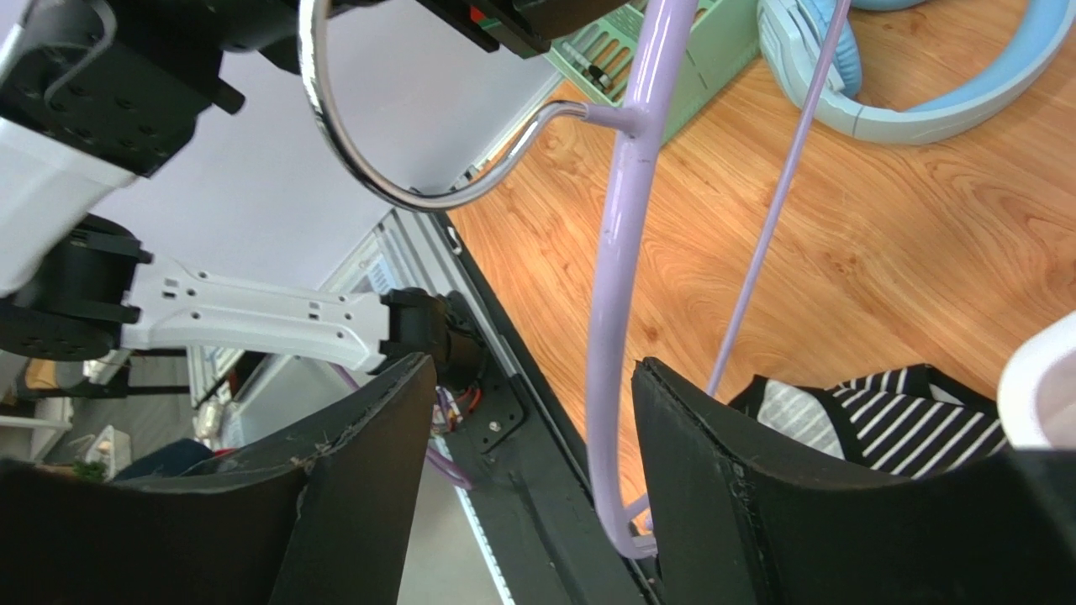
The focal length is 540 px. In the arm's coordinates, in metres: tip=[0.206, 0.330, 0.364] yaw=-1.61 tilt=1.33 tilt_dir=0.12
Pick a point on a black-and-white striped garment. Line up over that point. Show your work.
Black-and-white striped garment: at (898, 421)
Going straight down, the gripper lands at: (777, 471)
Offset right in the picture ≈ 0.086 m
Offset up in the picture ≈ 0.023 m
Picture right, in the arm's axes = (cos(yaw), sin(yaw)) = (cos(-1.61), sin(-1.61)) = (-0.039, -0.999)
Picture up, in the arm's axes = (-sin(yaw), cos(yaw)) = (0.999, -0.039)
Move = offset right × picture right + offset up × picture up = 0.086 × (-0.039, -0.999) + 0.023 × (0.999, -0.039) = (0.020, -0.087) m
Goal = tip + move = (0.206, 0.330) + (0.020, -0.087) = (0.226, 0.243) m
Length of the move = √(0.020² + (-0.087)²) = 0.089 m
Lined up before moving (within 0.02 m)? 0.089 ≥ 0.02, so no
